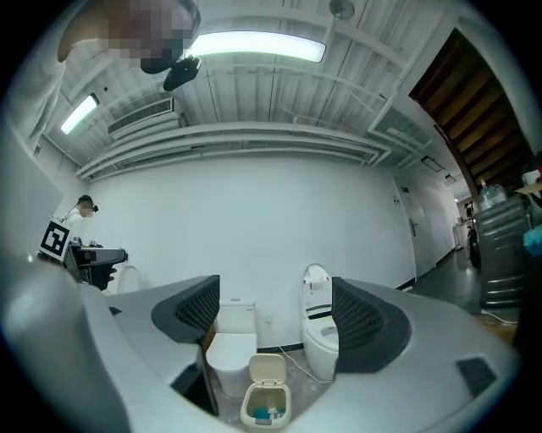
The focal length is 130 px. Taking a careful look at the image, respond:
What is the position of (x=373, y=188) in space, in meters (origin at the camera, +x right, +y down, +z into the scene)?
(1.668, -0.455, 1.746)

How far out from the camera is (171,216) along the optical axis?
1.349m

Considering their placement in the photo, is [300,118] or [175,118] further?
[300,118]

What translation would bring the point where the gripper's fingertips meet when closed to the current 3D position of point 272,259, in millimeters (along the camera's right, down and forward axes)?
(20, 404, 1198)

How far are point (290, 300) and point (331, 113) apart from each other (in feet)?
7.880

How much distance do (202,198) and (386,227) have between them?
261.2 cm

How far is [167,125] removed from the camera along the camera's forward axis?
1.108 meters

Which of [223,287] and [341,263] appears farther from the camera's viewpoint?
[341,263]

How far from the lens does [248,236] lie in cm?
136.2

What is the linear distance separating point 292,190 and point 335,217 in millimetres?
648

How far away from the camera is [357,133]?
5.335 ft

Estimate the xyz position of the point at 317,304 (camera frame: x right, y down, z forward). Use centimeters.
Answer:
(45.3, 87.6, 107.0)

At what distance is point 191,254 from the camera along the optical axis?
124.1 centimetres

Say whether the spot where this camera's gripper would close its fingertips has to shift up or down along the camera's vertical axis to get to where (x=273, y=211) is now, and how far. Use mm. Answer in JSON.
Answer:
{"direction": "up", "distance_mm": 100}

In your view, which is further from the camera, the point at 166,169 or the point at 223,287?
the point at 166,169

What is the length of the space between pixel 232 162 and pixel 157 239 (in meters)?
1.391

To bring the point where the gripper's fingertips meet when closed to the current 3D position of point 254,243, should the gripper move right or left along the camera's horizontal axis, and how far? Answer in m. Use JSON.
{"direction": "left", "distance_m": 0.170}

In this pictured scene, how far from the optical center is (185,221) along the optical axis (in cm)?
134.9

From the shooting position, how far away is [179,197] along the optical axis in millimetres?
1439

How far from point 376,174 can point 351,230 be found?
131.9 cm

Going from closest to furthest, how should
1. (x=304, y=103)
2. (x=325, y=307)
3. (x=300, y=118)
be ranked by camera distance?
(x=325, y=307) → (x=304, y=103) → (x=300, y=118)

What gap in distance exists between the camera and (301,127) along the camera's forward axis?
1320 mm

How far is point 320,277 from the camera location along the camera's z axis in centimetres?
121.0

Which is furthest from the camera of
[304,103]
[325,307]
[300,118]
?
[300,118]

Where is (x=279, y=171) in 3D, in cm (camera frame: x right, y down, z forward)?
(12.0, -60.4, 166.8)

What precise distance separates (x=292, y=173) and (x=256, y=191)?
0.562 meters

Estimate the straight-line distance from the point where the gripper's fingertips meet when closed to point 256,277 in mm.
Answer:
1277
